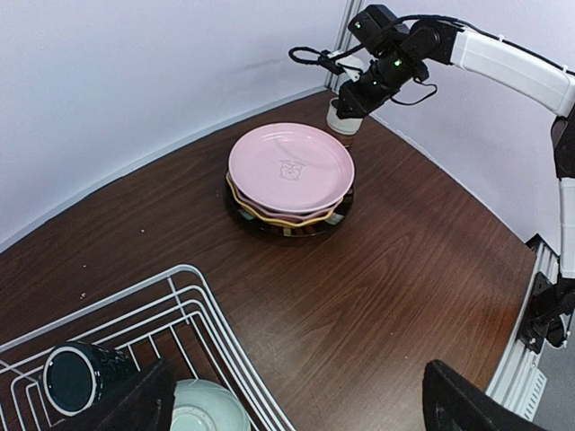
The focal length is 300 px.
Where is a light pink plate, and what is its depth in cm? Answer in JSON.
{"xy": [290, 166], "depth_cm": 49.4}
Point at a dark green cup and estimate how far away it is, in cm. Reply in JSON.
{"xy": [83, 372], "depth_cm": 21.2}
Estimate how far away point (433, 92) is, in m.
0.617
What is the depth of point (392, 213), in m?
0.548
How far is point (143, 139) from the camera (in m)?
0.510
